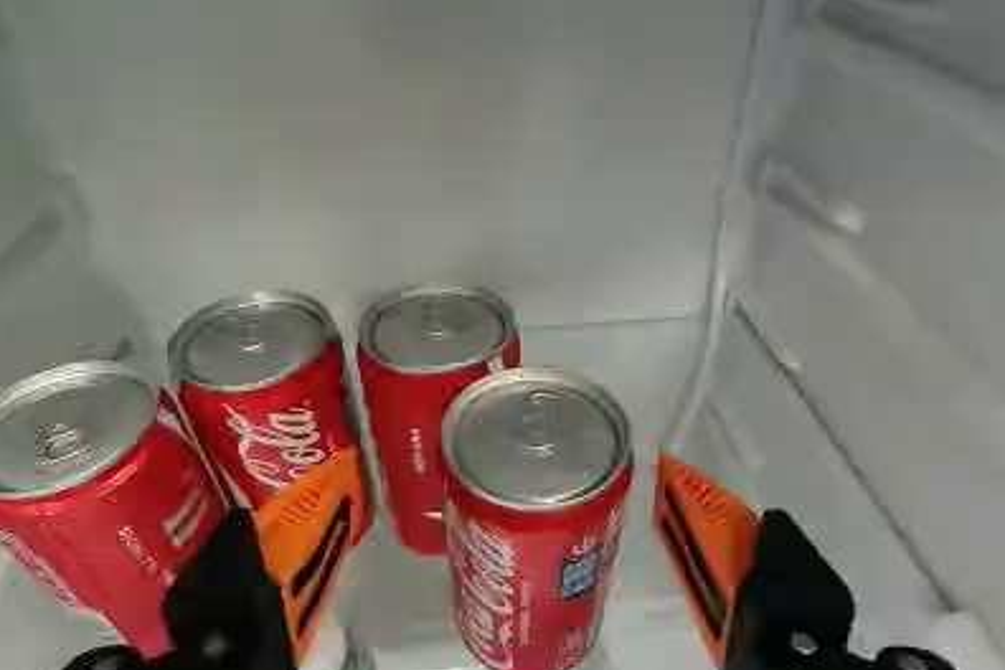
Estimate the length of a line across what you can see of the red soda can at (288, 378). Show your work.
Physical size ≈ 5.4 cm
Opposite edges: (191, 427), (341, 352)
Size in pixels = √((341 − 191)² + (427 − 352)²) = 168 px
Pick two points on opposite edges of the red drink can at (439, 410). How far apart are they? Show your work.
Physical size ≈ 10.7 cm
Opposite edges: (439, 288), (439, 554)
Size in pixels = 554 − 288 = 266 px
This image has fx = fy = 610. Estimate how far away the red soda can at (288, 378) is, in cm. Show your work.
Distance from the camera = focal length × physical size ÷ size in pixels = 610 × 5.4 ÷ 168 = 19.6 cm
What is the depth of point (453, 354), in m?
0.20
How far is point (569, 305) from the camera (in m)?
0.39
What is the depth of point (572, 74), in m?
0.31
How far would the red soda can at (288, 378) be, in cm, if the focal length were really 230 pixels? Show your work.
Distance from the camera = focal length × physical size ÷ size in pixels = 230 × 5.4 ÷ 168 = 7.4 cm
